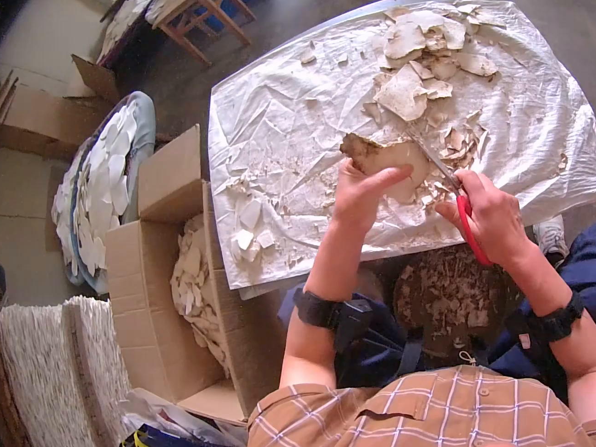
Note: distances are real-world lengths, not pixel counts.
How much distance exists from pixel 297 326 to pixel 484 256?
0.807 feet

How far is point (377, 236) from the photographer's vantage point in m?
0.473

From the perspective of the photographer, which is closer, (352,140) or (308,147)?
(352,140)

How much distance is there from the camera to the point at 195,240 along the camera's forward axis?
0.885 m

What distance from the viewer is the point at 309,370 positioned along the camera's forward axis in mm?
329

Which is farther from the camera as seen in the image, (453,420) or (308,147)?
(308,147)

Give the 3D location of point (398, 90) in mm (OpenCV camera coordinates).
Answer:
(175, -261, 473)

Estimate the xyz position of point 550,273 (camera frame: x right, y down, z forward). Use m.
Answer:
(0.276, 0.050, 0.215)

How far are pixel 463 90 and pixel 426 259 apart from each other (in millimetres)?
443

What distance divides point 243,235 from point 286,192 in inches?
5.21

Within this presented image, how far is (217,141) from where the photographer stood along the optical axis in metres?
0.710

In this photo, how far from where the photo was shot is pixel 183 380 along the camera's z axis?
0.846 metres

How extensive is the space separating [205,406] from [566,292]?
3.194 feet

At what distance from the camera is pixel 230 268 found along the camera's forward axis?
628 millimetres

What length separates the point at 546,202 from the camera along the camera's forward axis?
0.337 m

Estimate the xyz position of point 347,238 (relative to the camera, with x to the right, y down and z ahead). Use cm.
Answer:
(5.8, 1.8, 32.8)

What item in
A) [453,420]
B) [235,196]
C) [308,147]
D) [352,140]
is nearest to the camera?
[453,420]

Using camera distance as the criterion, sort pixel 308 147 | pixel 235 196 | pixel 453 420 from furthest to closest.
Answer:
pixel 235 196 → pixel 308 147 → pixel 453 420

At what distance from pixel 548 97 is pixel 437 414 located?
58.0 cm

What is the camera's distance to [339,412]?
25.5 centimetres

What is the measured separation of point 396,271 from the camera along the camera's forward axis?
71.3 cm

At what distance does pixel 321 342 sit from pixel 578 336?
0.323 metres
